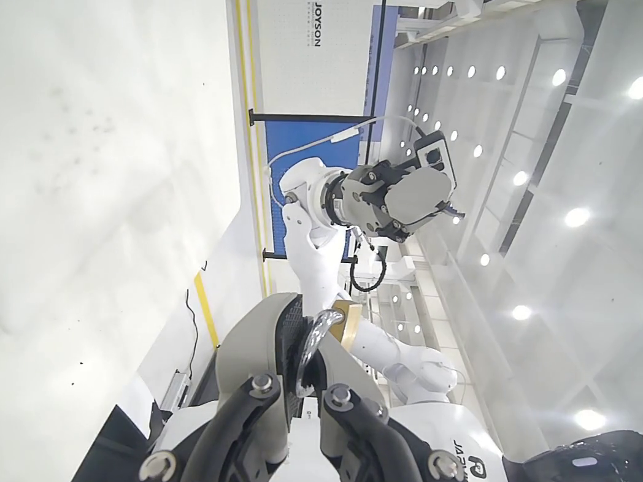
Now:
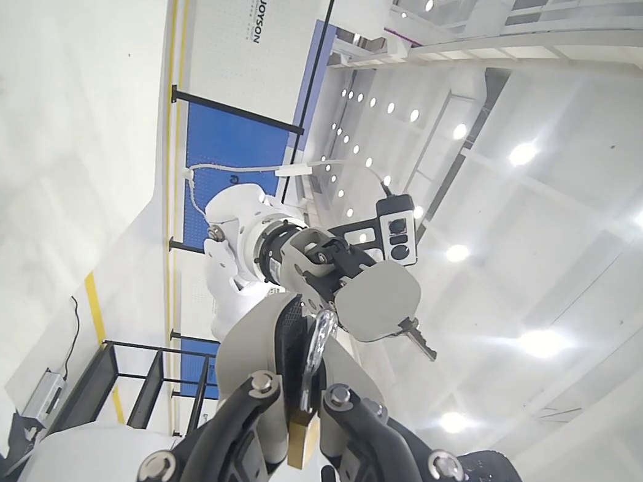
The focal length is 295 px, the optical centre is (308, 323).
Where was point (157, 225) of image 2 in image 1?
[250, 239]
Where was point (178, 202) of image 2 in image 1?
[267, 217]
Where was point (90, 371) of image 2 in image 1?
[209, 371]
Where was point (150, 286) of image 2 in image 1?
[250, 295]
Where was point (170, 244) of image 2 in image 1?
[263, 255]
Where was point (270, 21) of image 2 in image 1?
[328, 21]
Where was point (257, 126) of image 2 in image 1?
[330, 126]
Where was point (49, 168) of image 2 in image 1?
[155, 188]
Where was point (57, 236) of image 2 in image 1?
[168, 244]
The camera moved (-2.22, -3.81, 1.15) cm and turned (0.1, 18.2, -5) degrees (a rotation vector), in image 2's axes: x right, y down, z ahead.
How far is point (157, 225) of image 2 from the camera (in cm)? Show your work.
Same point in image 1: (250, 239)
Lens distortion: small
Corrected for the turn = (250, 239) rotated by (-0.1, -18.2, 5) degrees = (152, 220)
Shift in x = 152 - 157 = -5 px, too small to triangulate
Depth by eye ≈ 313.2 cm
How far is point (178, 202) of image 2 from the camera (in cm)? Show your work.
Same point in image 1: (267, 217)
Lens distortion: small
Corrected for the turn = (267, 217) rotated by (-0.1, -18.2, 5) degrees = (174, 199)
Shift in x = 174 - 178 = -4 px, too small to triangulate
Depth by eye ≈ 329.2 cm
